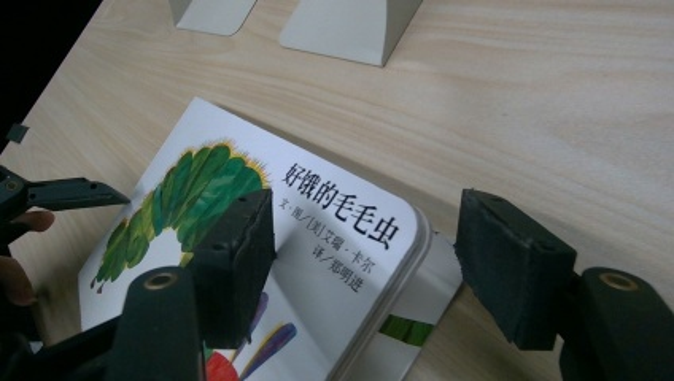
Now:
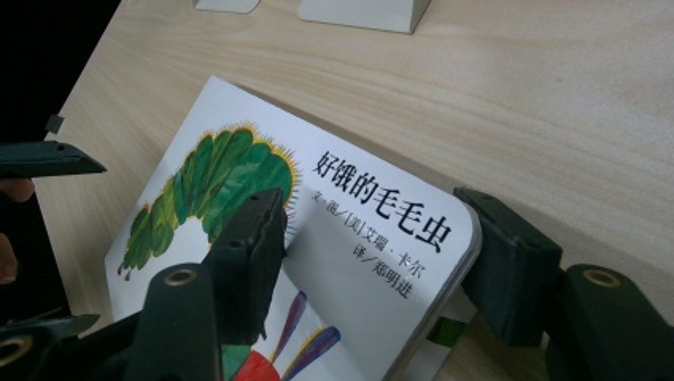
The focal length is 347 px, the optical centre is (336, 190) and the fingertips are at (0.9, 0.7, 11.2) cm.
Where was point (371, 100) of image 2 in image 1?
[346, 124]
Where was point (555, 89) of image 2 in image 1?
[501, 122]
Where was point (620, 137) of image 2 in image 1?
[550, 163]
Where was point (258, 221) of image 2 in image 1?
[244, 223]
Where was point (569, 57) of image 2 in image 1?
[512, 96]
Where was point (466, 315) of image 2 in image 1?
[433, 316]
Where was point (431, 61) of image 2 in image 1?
[399, 91]
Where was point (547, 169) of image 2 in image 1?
[495, 188]
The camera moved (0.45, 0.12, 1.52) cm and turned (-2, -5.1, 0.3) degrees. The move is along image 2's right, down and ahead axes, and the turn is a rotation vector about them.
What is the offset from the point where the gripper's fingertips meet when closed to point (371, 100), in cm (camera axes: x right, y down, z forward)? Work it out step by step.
Same point in image 1: (346, 124)
Lens distortion: small
Corrected for the turn = (346, 124) rotated by (2, 5.1, -0.3) degrees = (377, 111)
Disparity in y = 111 - 100 = 11 px
Pixels from centre = 111 - 190 = -79 px
Depth = (focal length * move down - pixels from centre * move ahead) / disparity = (347 * 0.12 - (-79) * 1.52) / 11 = (41.64 - (-120.08)) / 11 = 161.72 / 11 = 14.7 cm
Right of the camera = (x - centre x) * depth / focal length = (371 - 336) * 14.7 / 347 = 1.5 cm
Down from the camera = (y - centre y) * depth / focal length = (100 - 190) * 14.7 / 347 = -3.8 cm
Offset = (right, down, depth) - fingertips = (1.5, -3.8, 14.7) - (0.9, 0.7, 11.2) = (0.6, -4.5, 3.5) cm
Between the fingers? no
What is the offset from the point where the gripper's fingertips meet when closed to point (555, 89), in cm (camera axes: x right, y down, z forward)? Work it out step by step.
Same point in image 1: (501, 122)
Lens distortion: small
Corrected for the turn = (501, 122) rotated by (2, 5.1, -0.3) degrees = (542, 105)
Disparity in y = 105 - 89 = 16 px
Pixels from centre = 105 - 190 = -85 px
Depth = (focal length * move down - pixels from centre * move ahead) / disparity = (347 * 0.12 - (-85) * 1.52) / 16 = (41.64 - (-129.2)) / 16 = 170.84 / 16 = 10.7 cm
Right of the camera = (x - centre x) * depth / focal length = (555 - 336) * 10.7 / 347 = 6.8 cm
Down from the camera = (y - centre y) * depth / focal length = (89 - 190) * 10.7 / 347 = -3.1 cm
Offset = (right, down, depth) - fingertips = (6.8, -3.1, 10.7) - (0.9, 0.7, 11.2) = (5.9, -3.8, -0.5) cm
Between the fingers? no
